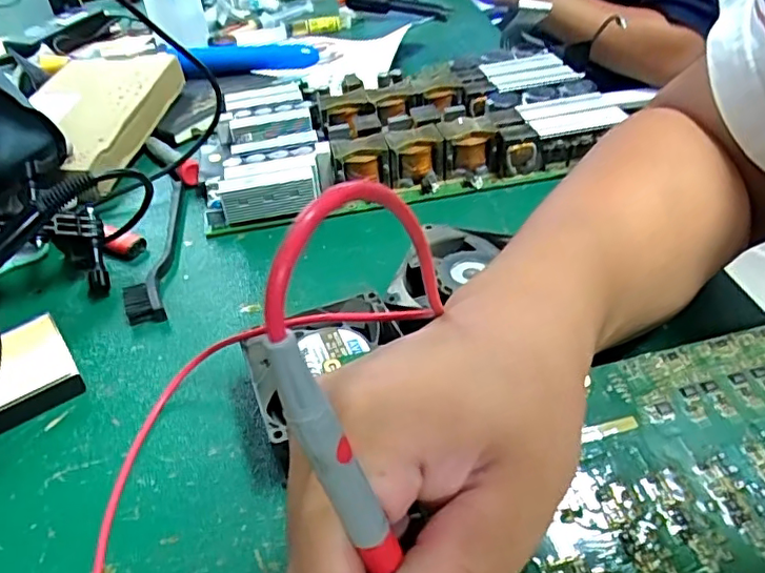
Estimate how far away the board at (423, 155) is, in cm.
53.0
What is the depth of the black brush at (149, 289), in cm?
45.0
